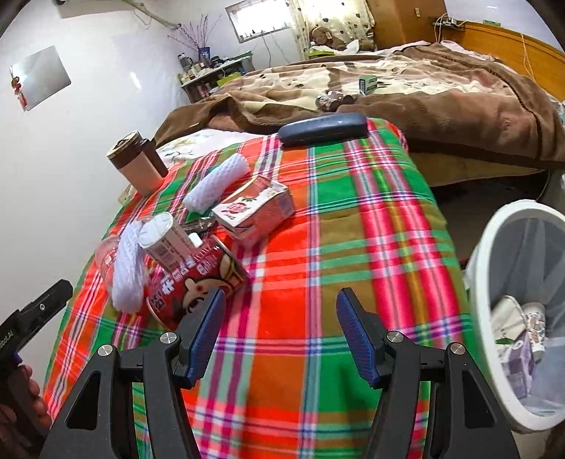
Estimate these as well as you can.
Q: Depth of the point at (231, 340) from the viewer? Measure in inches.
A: about 6.6 in
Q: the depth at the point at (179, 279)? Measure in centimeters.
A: about 16.4 cm
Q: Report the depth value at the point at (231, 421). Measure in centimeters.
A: about 11.8 cm
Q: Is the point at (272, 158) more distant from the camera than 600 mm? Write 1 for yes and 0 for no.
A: 0
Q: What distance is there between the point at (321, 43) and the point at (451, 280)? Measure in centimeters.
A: about 255.9 cm
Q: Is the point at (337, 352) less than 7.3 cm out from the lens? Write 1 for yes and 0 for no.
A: 0
